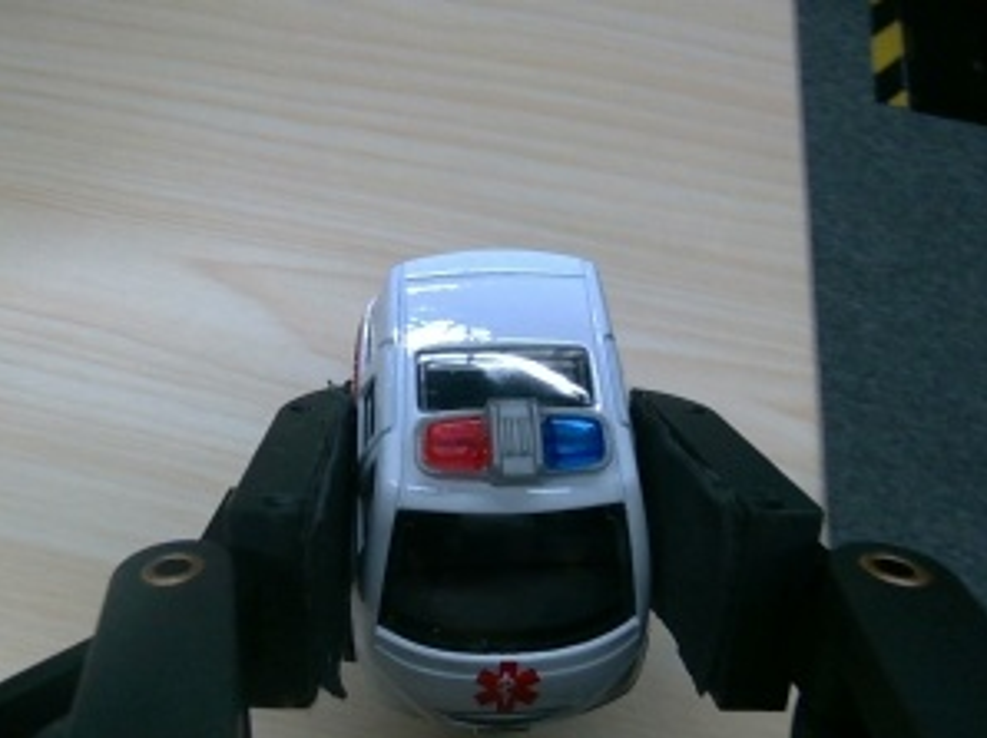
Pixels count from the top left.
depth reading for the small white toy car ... 8.0 cm
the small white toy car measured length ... 5.7 cm
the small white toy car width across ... 3.1 cm
